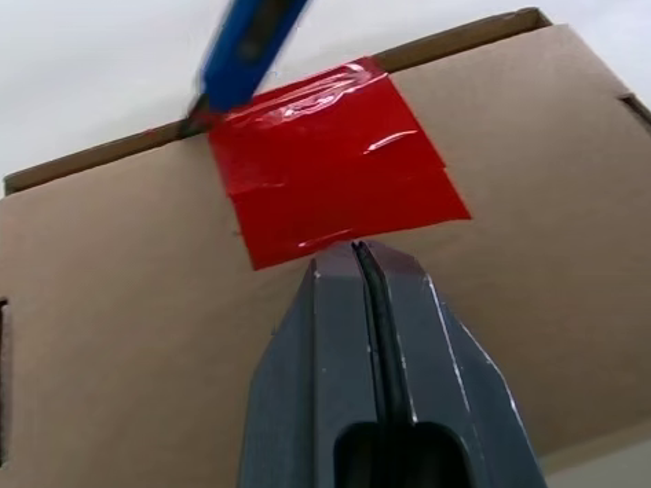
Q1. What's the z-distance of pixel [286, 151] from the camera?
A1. I'd say 123 millimeters.

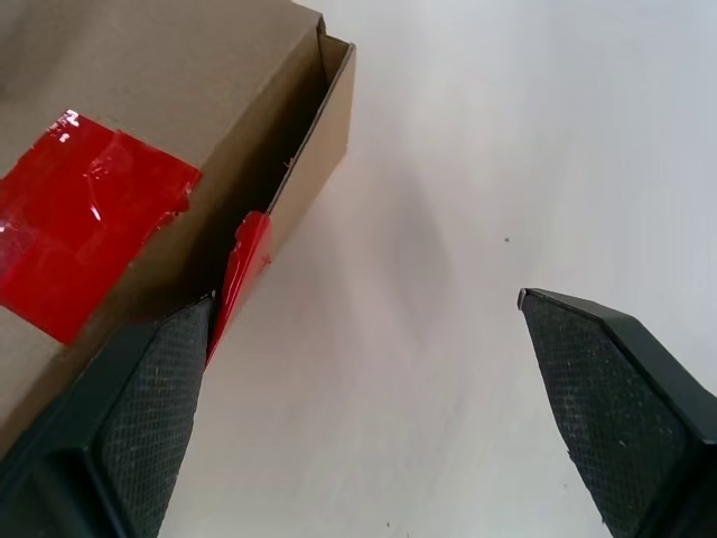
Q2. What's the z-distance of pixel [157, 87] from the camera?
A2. I'd say 102 millimeters.

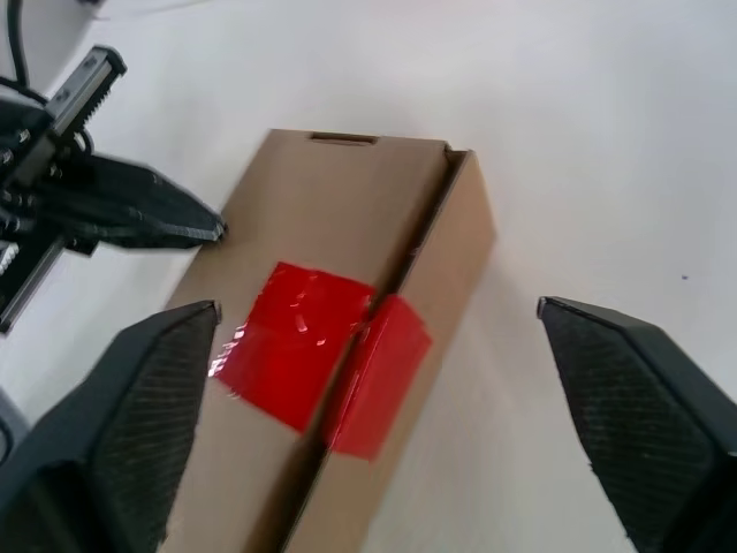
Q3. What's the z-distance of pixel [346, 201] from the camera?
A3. I'd say 157 millimeters.

